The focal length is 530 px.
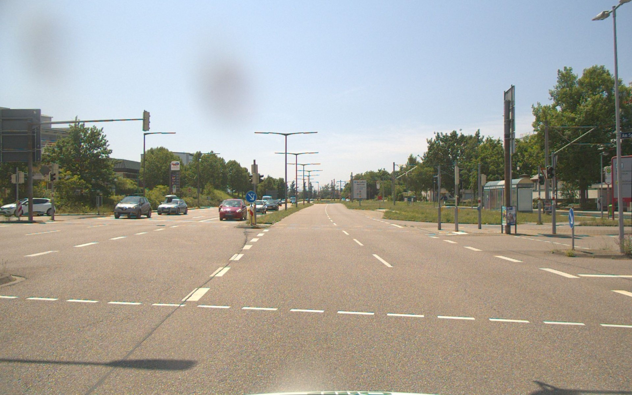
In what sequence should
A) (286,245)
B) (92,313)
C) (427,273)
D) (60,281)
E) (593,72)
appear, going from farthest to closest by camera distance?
(593,72), (286,245), (427,273), (60,281), (92,313)

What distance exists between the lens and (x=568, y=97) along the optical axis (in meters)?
60.9

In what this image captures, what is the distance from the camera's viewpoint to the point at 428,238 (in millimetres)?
21775

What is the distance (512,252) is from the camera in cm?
1636

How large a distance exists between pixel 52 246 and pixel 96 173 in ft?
144

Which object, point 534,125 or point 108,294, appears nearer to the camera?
point 108,294

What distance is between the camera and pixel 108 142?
60.5 metres

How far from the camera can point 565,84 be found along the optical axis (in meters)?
63.0

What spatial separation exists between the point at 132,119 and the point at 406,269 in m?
25.3

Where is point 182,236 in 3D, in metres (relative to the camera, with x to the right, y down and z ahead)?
(-5.73, 1.65, 21.88)

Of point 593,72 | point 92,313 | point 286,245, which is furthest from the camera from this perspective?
point 593,72

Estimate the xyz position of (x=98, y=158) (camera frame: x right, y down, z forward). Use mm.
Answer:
(-24070, -3636, 57362)

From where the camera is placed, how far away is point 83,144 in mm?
57626

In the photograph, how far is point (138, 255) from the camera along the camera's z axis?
14.3m

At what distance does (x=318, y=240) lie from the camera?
66.9ft

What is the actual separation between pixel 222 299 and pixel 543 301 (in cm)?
499

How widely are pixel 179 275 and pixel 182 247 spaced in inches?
247

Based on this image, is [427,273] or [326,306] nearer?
[326,306]

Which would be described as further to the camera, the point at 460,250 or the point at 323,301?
the point at 460,250

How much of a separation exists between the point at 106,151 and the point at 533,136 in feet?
160

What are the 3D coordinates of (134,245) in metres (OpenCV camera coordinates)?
(-6.10, 1.59, 17.33)

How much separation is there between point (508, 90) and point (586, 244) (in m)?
9.65

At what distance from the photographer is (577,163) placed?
5813 centimetres
